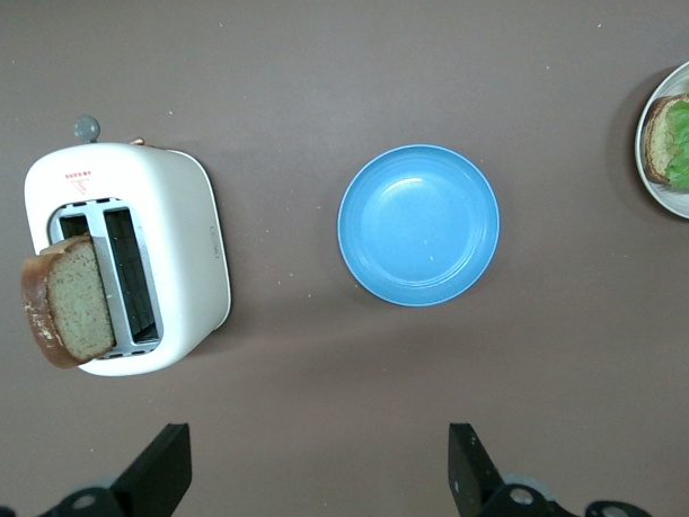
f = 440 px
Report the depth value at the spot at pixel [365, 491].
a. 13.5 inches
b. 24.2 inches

b. 24.2 inches

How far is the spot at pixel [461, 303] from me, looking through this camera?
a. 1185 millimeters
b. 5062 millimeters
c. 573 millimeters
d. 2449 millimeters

c. 573 millimeters

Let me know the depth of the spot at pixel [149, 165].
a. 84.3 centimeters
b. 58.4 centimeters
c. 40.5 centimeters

c. 40.5 centimeters

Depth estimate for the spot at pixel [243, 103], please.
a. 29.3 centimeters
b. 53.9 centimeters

b. 53.9 centimeters

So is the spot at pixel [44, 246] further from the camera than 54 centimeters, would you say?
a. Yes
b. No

b. No

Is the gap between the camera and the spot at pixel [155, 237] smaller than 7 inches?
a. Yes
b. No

b. No

